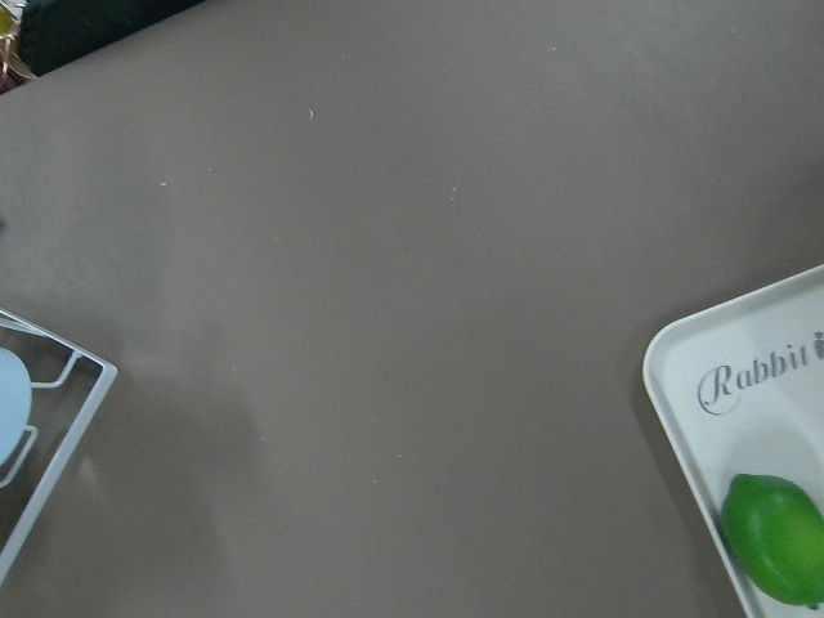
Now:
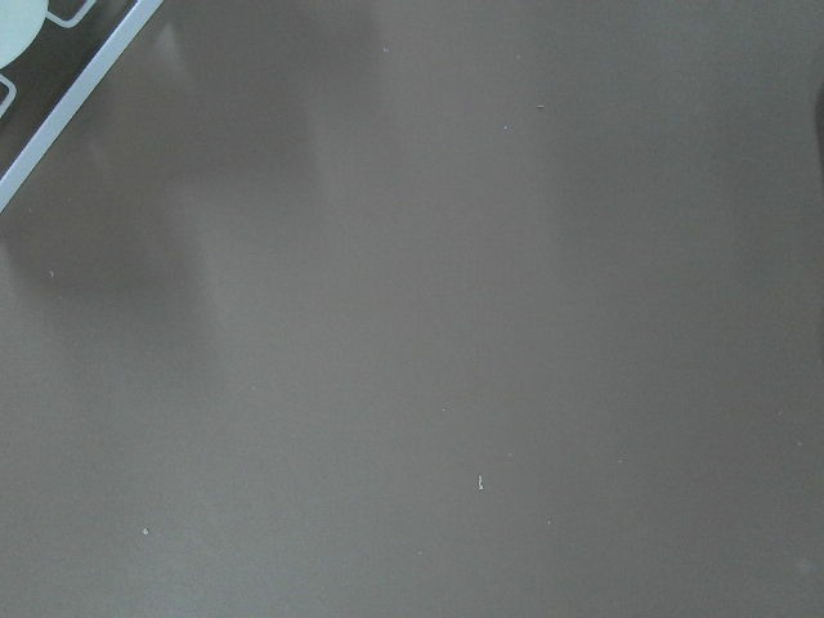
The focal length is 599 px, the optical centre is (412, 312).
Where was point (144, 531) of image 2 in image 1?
out of view
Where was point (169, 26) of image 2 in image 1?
[89, 458]
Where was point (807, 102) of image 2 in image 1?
[623, 397]
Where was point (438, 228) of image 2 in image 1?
[339, 585]
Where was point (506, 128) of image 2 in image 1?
[377, 480]
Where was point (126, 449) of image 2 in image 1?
out of view
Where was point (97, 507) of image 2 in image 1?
out of view
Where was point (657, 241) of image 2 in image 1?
[530, 552]
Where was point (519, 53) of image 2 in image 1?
[374, 414]
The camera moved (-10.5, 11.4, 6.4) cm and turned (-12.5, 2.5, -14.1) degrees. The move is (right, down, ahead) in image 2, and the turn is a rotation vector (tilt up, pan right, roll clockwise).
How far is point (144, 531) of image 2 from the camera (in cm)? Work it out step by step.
In image 1: out of view, so can't triangulate
Estimated depth ~ 33.2 cm
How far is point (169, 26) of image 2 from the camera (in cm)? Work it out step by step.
In image 1: (89, 458)
Lens distortion: small
With the camera's turn undone = (89, 458) rotated by (12.5, -2.5, 14.1) degrees = (49, 241)
Disparity in y = 241 - 26 = 215 px
Pixels from centre = 241 - 312 = -71 px
Depth = (focal length * move down - pixels from centre * move ahead) / disparity = (599 * 11.4 - (-71) * 6.4) / 215 = (6828.6 - (-454.4)) / 215 = 7283 / 215 = 33.9 cm
